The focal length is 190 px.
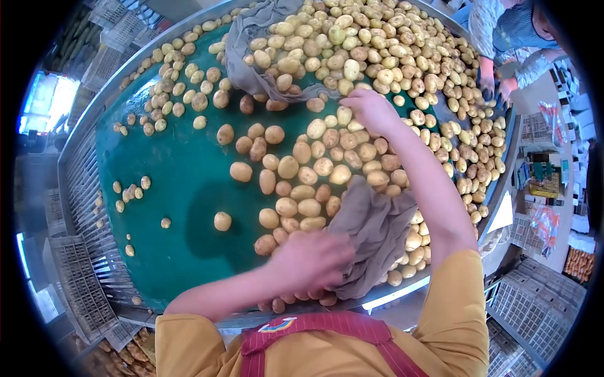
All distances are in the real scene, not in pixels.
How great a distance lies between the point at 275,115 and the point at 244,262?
0.39m

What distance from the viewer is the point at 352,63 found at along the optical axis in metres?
0.37

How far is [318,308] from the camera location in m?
0.44

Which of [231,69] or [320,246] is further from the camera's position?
[231,69]

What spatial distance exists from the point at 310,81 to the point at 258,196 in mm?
315

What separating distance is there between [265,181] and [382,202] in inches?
10.58

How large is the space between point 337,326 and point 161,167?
615mm

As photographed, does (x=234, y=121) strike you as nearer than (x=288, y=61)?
No

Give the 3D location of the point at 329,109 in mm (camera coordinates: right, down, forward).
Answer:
(54, -203, 444)

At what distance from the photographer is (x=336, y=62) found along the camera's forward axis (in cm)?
37.3

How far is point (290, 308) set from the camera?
46.3cm

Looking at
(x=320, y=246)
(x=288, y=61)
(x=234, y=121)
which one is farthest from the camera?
(x=234, y=121)

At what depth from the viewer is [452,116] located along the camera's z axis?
0.45 metres

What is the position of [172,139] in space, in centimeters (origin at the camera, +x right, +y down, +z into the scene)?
(-39.4, -15.4, 44.6)

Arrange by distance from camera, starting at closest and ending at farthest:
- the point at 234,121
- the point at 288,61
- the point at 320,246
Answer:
the point at 320,246 < the point at 288,61 < the point at 234,121

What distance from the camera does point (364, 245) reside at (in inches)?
15.33

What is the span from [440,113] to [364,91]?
11.22 inches

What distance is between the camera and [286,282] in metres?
0.28

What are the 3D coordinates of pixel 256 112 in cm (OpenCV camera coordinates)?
(-13.0, -20.2, 44.7)

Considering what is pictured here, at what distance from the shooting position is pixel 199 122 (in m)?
0.42

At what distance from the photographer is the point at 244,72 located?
1.217ft

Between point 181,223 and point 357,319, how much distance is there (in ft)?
1.69
